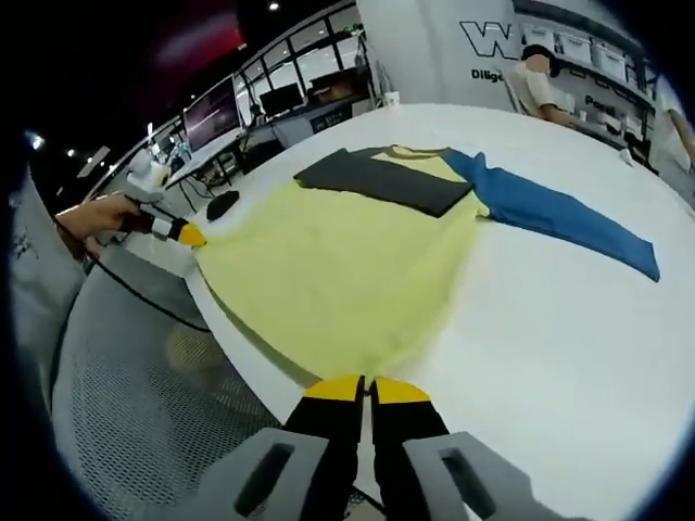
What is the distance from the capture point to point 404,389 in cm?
9.2

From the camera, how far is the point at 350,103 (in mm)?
1988

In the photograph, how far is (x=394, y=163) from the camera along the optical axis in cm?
37.8

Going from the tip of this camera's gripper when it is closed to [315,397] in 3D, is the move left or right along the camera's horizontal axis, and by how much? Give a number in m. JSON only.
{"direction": "left", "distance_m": 0.030}

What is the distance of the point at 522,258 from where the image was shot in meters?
0.191

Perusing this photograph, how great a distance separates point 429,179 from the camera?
0.314 meters

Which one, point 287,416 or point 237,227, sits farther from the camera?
point 237,227

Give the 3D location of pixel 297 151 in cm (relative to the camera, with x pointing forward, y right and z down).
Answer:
(62.9, -19.4, -36.5)

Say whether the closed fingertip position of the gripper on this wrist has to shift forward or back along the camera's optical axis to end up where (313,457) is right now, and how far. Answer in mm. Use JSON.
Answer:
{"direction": "back", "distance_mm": 81}

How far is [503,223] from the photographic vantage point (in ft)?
0.757

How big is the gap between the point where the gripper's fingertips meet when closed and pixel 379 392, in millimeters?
38

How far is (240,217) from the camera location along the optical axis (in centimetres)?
39.3

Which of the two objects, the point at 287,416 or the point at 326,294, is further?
the point at 326,294

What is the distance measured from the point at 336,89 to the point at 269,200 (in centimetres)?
233.6

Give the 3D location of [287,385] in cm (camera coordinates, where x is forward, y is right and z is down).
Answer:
(16.3, -5.9, 9.5)

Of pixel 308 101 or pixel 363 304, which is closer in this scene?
pixel 363 304

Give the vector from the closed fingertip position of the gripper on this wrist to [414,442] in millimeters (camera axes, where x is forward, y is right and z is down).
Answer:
(-73, 6, -2)

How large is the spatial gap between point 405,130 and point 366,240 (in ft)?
1.555

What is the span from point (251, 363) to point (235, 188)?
537 mm

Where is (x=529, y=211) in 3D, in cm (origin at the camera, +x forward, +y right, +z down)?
(22.5, 21.4, -7.3)

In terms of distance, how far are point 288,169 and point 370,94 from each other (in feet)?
7.503

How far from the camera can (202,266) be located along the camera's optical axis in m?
0.304

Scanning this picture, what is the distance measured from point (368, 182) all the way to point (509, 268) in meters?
0.243

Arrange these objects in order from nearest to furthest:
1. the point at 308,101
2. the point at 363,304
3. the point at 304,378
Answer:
the point at 304,378
the point at 363,304
the point at 308,101

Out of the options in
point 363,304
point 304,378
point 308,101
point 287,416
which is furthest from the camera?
point 308,101

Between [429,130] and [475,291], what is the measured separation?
526 millimetres

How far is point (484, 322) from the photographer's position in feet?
0.529
